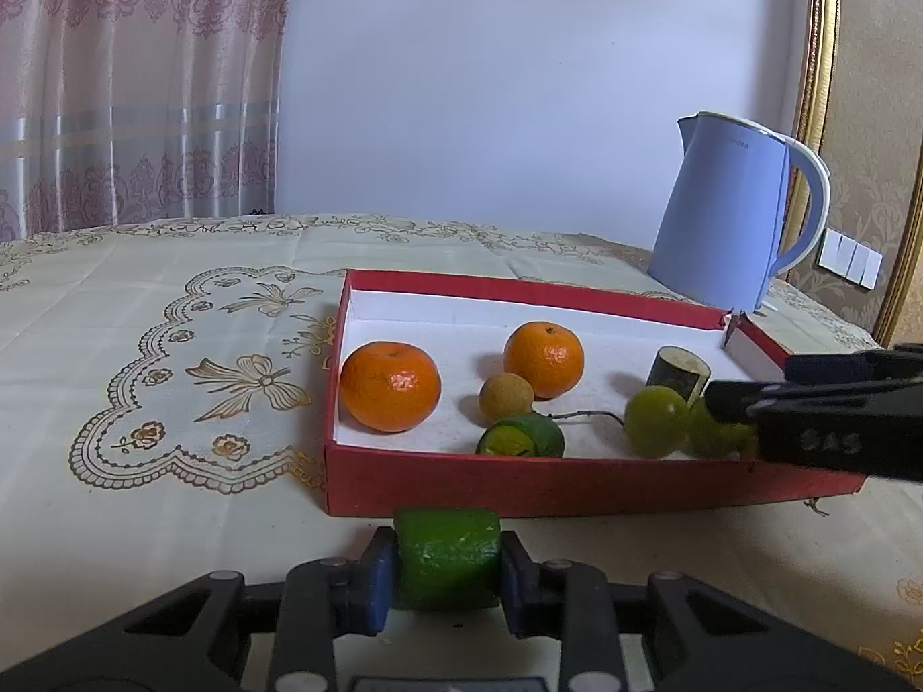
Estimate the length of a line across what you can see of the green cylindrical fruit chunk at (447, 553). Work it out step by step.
True size ~ 3.1 cm
Endpoints: (447, 509), (447, 611)
Size in pixels = 611 - 509 = 102 px
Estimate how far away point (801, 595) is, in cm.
16.9
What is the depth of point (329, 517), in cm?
18.1
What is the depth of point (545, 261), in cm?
53.1
